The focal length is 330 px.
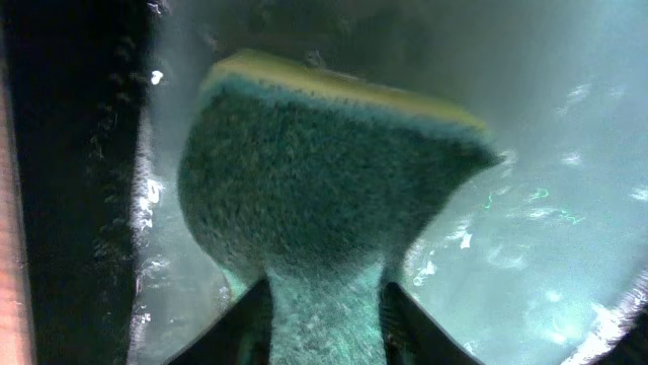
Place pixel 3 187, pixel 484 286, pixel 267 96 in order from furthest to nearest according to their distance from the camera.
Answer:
pixel 484 286 > pixel 3 187 > pixel 267 96

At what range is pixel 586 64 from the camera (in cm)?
8.6

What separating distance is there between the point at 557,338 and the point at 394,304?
0.095 m

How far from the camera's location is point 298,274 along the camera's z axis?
8.4 centimetres

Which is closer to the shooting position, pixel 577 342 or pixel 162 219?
pixel 162 219

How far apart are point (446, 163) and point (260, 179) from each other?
1.81 inches

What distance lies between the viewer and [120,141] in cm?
9.1

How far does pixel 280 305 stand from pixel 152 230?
46mm

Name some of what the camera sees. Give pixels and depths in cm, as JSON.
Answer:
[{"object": "sponge", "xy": [324, 173], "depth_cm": 7.7}]

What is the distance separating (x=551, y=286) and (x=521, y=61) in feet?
0.267

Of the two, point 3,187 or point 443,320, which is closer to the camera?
point 3,187

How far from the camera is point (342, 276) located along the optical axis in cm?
8.5

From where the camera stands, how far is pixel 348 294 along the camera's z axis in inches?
3.41

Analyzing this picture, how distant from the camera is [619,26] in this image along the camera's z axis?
0.272 feet

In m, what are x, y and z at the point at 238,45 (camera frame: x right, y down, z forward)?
(-0.020, -0.032, 0.076)

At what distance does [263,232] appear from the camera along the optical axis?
3.19 inches

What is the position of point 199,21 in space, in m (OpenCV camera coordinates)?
(-0.031, -0.039, 0.080)

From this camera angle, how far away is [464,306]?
0.391 ft
